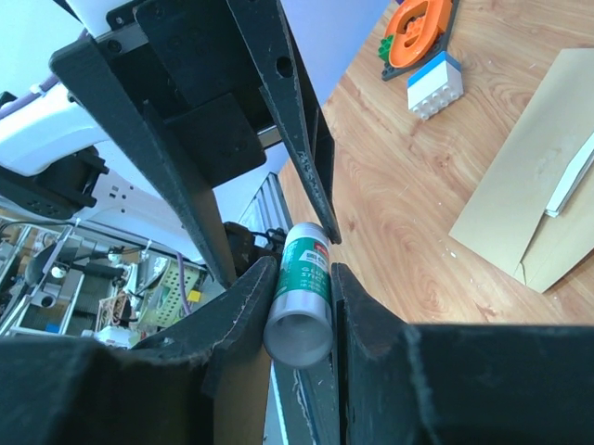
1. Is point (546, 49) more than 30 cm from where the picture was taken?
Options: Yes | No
Yes
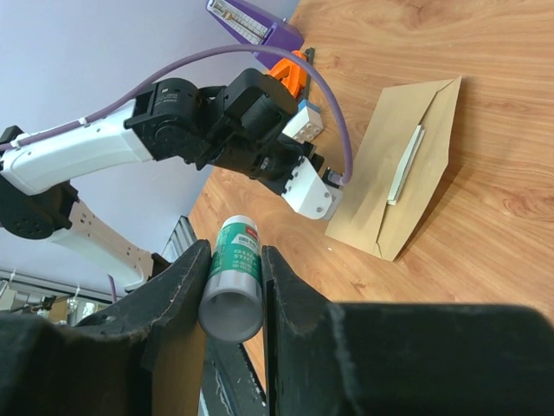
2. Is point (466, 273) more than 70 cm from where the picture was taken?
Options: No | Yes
No
